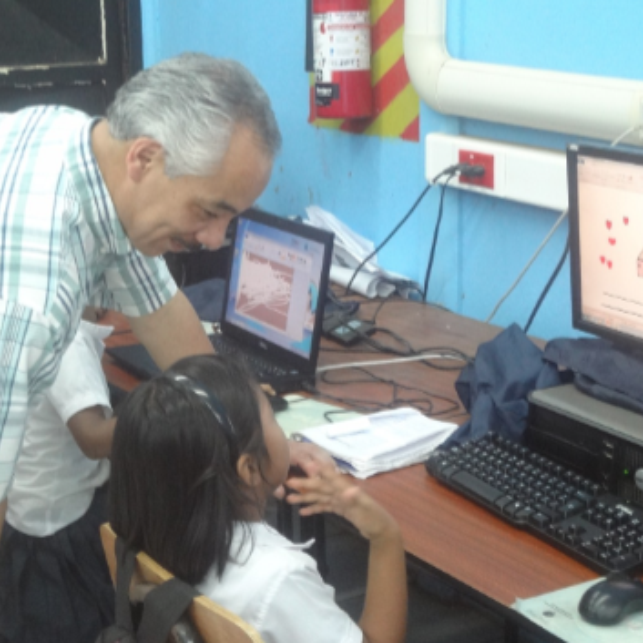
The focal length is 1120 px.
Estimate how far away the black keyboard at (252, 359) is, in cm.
226.2
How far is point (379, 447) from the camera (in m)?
1.843
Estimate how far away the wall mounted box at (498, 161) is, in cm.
224.4
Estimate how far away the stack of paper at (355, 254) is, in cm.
272.9
